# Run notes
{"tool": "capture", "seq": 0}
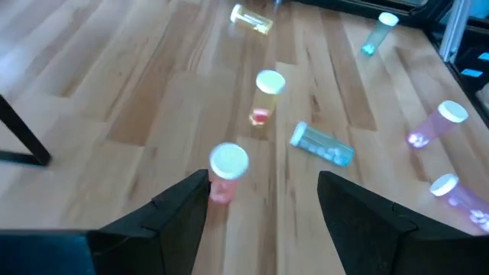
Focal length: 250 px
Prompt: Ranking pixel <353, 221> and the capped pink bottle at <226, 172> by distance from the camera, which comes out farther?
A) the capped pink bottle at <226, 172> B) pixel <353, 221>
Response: A

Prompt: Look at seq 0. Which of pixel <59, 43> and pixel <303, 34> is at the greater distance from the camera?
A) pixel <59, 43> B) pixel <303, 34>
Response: B

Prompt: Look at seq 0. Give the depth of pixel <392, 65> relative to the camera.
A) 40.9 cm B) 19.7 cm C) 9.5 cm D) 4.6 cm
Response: A

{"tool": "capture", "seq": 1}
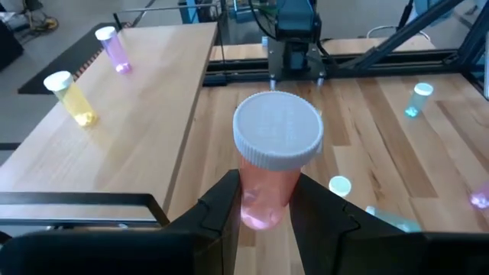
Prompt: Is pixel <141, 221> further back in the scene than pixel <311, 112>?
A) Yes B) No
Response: A

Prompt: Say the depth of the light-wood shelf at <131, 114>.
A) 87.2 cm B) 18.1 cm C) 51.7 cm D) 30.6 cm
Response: D

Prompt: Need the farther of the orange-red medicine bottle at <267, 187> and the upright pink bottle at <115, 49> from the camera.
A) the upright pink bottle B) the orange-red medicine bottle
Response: A

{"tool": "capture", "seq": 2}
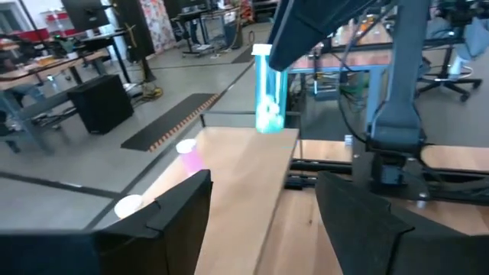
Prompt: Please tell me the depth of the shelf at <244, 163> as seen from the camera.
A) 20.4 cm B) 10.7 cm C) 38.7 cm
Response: C

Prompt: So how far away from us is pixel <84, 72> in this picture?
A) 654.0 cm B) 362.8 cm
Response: B

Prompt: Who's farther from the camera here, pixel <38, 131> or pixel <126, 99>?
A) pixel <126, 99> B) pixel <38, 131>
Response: A

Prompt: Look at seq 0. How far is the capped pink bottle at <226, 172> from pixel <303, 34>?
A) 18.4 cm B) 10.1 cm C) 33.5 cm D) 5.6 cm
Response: C

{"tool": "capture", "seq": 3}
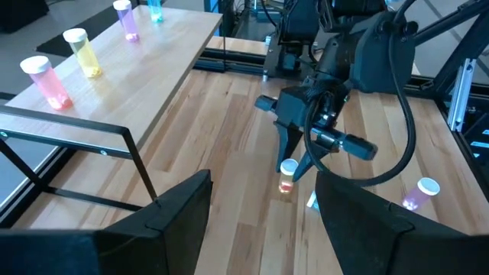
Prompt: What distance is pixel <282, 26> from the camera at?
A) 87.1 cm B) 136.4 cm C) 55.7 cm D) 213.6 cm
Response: C

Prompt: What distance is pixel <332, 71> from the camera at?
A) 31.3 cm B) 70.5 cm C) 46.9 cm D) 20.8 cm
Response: A

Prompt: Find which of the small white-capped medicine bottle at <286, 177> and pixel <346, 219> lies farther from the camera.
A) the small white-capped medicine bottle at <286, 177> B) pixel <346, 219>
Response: A

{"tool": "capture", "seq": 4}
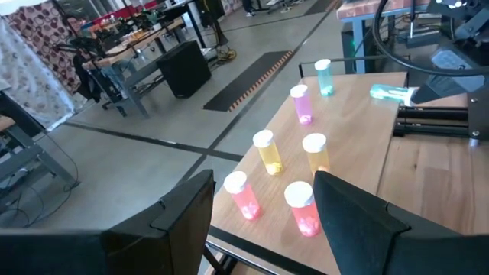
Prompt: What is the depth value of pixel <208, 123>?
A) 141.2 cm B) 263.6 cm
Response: B

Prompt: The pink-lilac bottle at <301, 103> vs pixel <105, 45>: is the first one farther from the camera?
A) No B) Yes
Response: A

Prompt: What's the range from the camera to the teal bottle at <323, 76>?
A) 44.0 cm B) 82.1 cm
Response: A

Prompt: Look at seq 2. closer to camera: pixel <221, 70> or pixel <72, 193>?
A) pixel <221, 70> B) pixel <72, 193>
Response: B

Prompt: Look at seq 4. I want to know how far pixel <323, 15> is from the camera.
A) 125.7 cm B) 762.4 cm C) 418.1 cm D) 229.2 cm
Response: C

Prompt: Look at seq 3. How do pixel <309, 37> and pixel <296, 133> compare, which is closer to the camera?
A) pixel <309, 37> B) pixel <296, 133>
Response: B

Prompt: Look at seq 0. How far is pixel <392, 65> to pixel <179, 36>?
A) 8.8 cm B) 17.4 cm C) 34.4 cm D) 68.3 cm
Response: C

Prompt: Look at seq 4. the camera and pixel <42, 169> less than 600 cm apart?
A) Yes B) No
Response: A

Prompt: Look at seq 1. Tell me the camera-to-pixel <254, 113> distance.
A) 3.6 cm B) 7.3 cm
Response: B

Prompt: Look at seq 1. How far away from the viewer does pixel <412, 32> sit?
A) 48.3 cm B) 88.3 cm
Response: A

